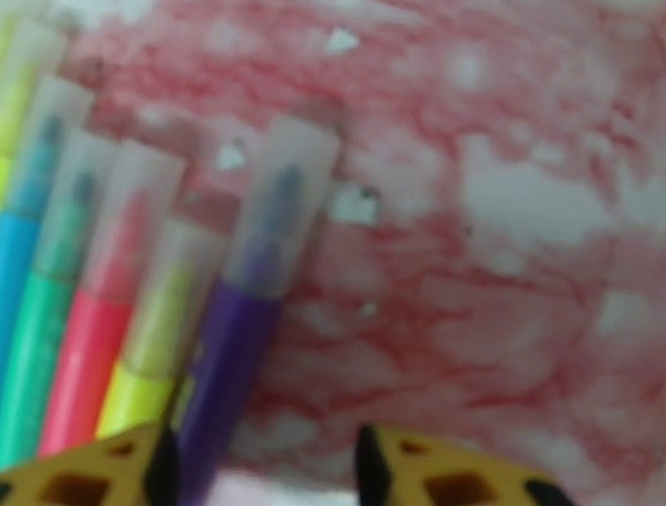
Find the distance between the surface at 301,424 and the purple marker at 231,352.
3cm
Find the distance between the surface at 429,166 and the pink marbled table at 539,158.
3cm
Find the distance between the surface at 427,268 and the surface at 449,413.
4cm
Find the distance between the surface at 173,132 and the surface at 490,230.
8cm
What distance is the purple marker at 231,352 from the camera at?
10cm
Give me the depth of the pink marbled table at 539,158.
11cm
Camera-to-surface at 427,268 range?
11cm
